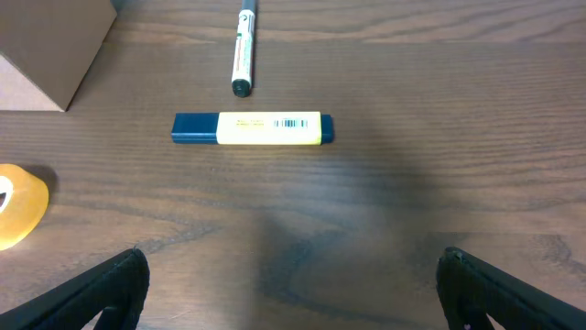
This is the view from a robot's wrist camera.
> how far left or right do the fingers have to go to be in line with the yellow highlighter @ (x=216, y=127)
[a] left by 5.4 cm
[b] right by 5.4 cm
[a] left by 5.4 cm
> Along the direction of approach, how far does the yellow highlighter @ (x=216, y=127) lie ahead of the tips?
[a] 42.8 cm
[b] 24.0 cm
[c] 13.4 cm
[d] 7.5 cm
[c] 13.4 cm
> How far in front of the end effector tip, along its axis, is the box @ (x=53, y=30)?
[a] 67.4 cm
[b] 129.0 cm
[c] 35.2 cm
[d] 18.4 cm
[d] 18.4 cm
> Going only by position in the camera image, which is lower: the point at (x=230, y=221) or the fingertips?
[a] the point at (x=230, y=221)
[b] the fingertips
[b] the fingertips
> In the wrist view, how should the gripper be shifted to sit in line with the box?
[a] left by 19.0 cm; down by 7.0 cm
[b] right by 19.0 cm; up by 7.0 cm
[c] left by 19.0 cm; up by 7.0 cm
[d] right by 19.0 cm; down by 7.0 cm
[c] left by 19.0 cm; up by 7.0 cm
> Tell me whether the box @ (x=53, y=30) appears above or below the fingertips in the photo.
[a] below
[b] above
[b] above
